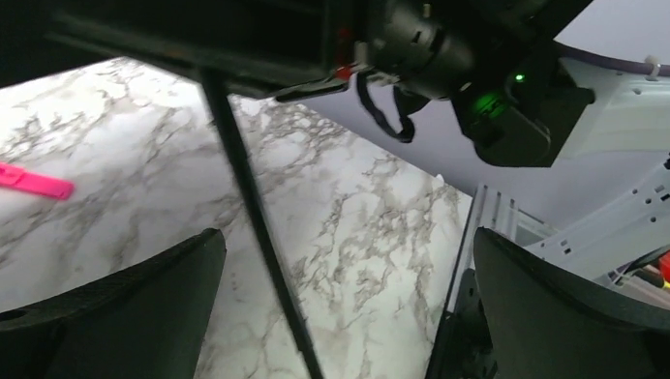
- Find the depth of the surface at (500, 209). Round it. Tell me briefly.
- Maybe 77cm.
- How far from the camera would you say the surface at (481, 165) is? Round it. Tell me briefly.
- It's about 77cm away.
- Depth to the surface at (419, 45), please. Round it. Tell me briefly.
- 20cm, roughly.
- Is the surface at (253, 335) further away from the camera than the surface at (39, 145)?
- No
